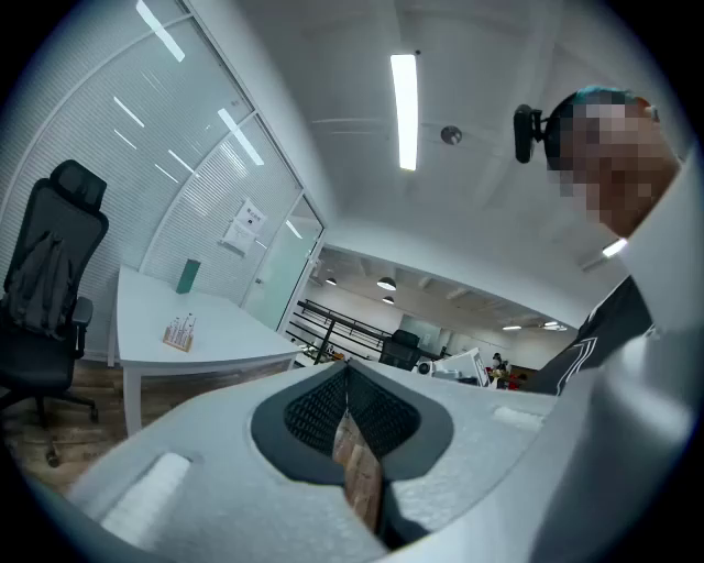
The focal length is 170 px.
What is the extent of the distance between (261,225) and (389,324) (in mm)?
4887

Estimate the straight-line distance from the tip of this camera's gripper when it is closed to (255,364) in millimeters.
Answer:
849

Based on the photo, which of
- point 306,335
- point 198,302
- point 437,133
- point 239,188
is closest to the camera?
point 198,302

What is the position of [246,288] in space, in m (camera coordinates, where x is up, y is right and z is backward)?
(-0.120, -1.165, -1.710)

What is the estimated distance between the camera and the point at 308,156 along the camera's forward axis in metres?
1.855

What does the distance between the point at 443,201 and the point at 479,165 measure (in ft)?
3.150

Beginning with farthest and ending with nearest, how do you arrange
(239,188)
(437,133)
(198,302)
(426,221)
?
(426,221), (437,133), (239,188), (198,302)

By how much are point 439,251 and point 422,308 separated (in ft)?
12.230

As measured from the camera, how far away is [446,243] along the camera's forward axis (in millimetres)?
2480

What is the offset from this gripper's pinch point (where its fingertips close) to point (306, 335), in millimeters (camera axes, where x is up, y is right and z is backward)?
(-1412, -1105, -3893)

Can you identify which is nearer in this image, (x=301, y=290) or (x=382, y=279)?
(x=301, y=290)

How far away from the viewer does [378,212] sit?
293.9 cm

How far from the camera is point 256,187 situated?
1.431m

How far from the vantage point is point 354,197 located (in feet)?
10.485

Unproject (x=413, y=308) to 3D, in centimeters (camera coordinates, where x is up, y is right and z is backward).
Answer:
(-109.3, 227.4, -570.8)

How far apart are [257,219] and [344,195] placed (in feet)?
6.374

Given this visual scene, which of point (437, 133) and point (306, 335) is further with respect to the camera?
point (306, 335)

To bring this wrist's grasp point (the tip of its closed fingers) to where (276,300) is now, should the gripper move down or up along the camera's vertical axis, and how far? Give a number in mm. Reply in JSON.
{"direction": "down", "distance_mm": 273}

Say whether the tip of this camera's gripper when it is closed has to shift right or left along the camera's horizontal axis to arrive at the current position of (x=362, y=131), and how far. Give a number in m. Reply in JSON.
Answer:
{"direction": "right", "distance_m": 0.183}

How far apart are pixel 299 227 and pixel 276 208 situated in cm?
54.1

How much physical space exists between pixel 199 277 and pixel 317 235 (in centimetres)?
190.7

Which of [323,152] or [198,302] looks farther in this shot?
[323,152]

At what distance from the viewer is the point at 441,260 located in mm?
2403

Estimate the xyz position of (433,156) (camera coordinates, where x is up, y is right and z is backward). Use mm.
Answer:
(1859, 1284, -2046)

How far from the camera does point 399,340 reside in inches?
79.06

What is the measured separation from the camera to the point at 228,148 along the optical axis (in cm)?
100.7

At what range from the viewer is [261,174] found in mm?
1412
